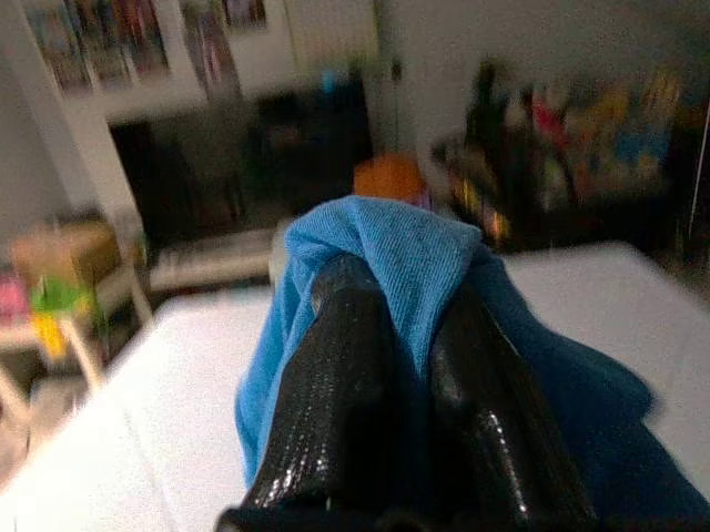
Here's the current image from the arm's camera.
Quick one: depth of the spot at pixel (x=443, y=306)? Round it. 0.07 m
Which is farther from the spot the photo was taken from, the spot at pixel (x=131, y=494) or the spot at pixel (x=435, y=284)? The spot at pixel (x=131, y=494)
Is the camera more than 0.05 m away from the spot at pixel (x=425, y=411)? Yes
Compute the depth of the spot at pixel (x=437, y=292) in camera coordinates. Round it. 0.07 m
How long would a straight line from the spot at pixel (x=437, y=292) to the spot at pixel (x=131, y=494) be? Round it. 0.47 m
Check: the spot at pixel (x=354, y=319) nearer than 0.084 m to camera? Yes
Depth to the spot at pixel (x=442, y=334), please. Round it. 0.07 m
